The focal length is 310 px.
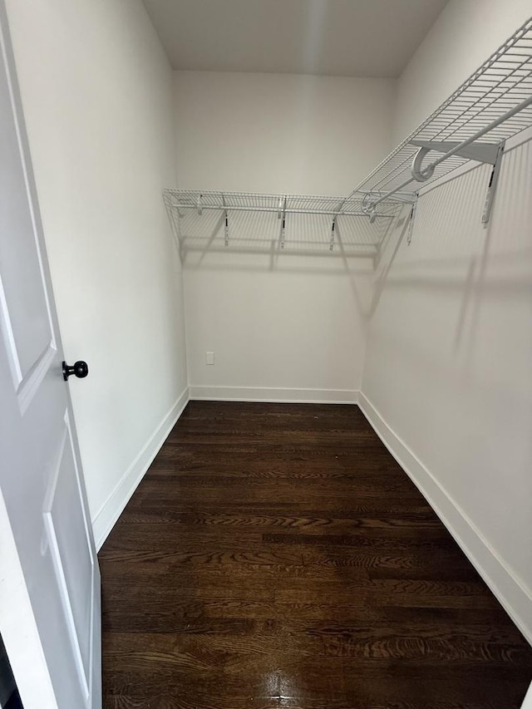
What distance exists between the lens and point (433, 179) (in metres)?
1.75

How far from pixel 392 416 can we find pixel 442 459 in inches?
23.5

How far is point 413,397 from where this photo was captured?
1.94 meters

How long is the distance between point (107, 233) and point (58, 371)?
81cm

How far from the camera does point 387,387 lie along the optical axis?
91.1 inches

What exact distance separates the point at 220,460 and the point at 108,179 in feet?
5.47

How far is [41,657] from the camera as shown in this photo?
512 millimetres

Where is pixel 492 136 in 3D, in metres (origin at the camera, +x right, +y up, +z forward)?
(0.95, 0.91, 1.28)

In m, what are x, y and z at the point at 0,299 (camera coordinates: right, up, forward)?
(-0.46, 0.09, 0.53)

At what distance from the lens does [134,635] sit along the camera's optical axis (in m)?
1.07

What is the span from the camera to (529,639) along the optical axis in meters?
1.09

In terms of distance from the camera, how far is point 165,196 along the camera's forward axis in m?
2.14

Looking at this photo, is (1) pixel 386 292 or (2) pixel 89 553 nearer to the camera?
(2) pixel 89 553

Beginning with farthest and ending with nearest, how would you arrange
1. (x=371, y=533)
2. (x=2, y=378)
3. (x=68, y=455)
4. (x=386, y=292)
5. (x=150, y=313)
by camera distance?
(x=386, y=292) → (x=150, y=313) → (x=371, y=533) → (x=68, y=455) → (x=2, y=378)

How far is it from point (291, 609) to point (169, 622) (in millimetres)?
446

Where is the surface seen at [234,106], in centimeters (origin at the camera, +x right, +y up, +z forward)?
(-23, 183, 225)

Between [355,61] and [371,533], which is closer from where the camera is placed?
[371,533]

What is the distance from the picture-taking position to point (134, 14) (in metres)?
1.57

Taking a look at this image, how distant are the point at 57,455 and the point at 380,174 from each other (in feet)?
8.76

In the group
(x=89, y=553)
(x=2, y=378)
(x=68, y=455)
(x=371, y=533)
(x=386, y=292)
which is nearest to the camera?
(x=2, y=378)

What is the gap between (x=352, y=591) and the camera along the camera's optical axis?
1229 mm

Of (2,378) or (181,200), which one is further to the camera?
(181,200)

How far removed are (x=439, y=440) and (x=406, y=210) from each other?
1.51 metres
